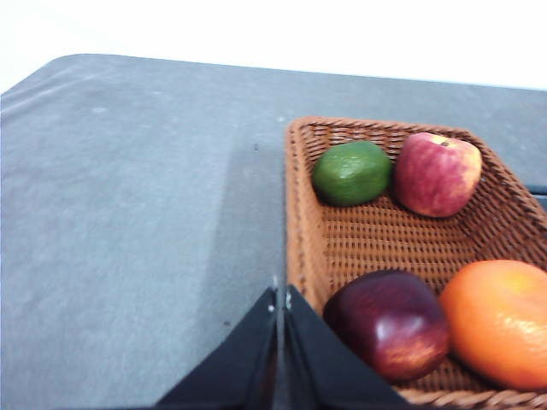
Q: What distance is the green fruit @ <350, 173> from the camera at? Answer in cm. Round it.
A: 33 centimeters
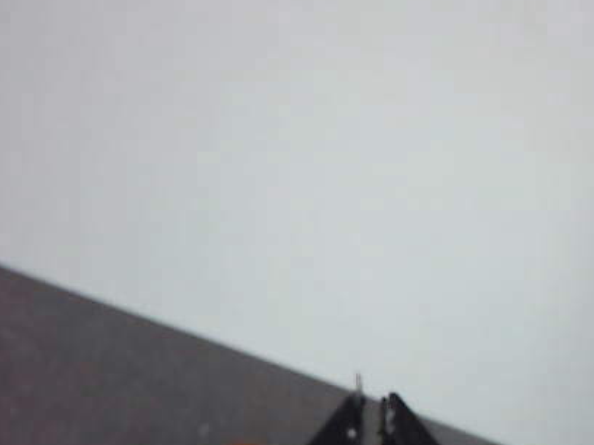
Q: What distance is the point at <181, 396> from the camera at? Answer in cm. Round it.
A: 61 centimeters
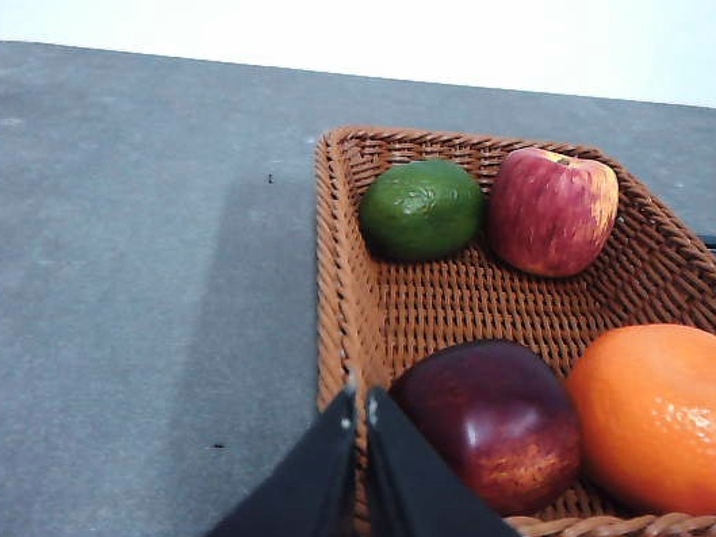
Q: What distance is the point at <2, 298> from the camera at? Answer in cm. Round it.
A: 32 centimeters
